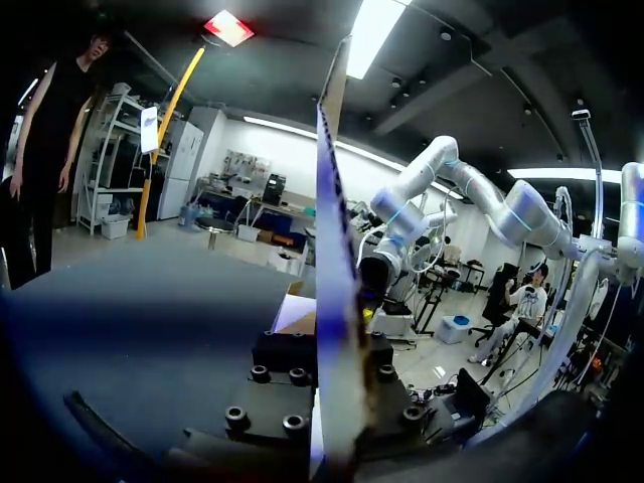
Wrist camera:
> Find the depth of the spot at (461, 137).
The camera is 3397 mm from the spot at (461, 137).
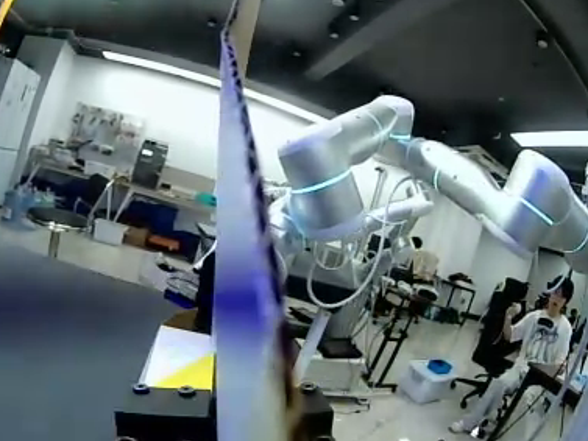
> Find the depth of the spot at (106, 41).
The camera is 3829 mm from the spot at (106, 41).
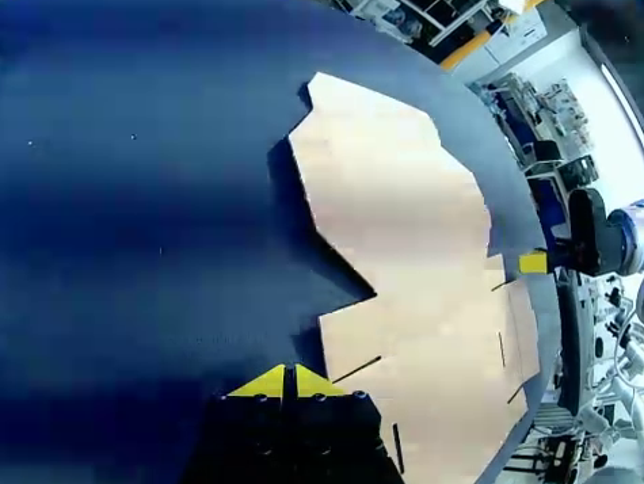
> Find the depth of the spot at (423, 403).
The camera is 167 mm from the spot at (423, 403).
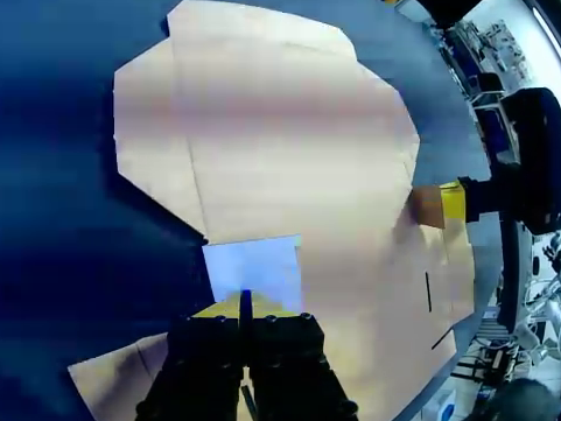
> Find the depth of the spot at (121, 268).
The camera is 94 mm from the spot at (121, 268).
